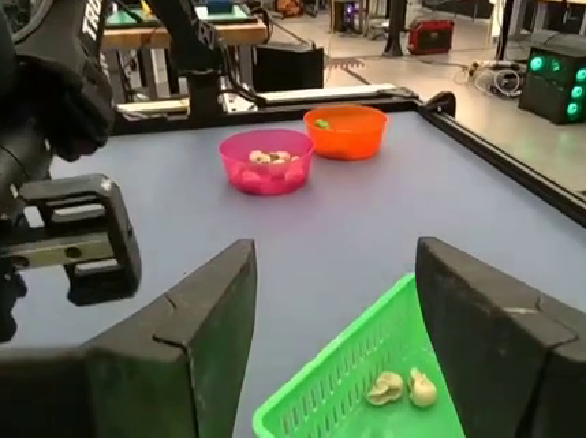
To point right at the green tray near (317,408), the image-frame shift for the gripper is down.
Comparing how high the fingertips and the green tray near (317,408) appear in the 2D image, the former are higher.
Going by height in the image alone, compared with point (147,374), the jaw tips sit higher.
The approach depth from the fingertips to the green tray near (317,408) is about 8.7 cm.
